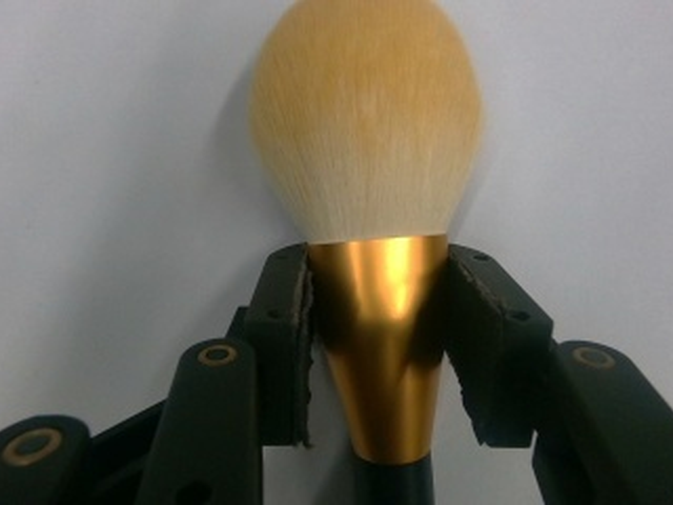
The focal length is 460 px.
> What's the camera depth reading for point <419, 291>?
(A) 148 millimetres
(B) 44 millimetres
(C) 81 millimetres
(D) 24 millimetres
C
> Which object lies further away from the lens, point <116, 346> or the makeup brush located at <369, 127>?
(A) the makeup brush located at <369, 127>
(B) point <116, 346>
B
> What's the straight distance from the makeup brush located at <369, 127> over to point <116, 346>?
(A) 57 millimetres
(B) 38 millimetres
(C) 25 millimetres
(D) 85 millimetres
D
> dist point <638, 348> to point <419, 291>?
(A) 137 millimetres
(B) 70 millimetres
B
